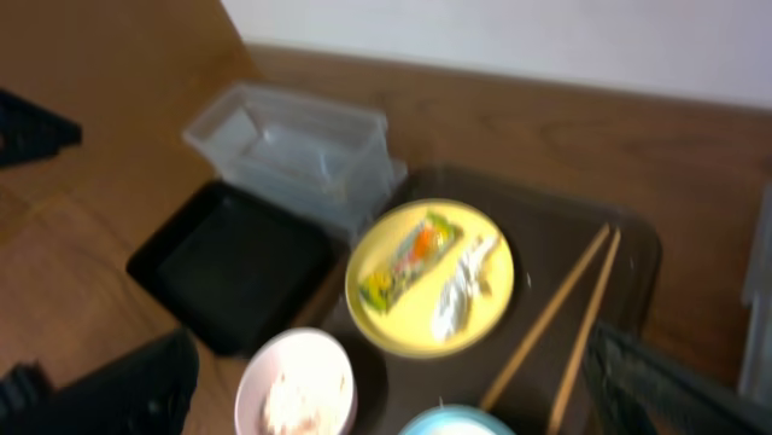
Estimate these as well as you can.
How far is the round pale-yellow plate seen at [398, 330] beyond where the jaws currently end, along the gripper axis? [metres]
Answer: approximately 0.259 m
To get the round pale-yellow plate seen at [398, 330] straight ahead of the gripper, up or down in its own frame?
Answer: down
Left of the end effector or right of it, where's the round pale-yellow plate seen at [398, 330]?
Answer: right
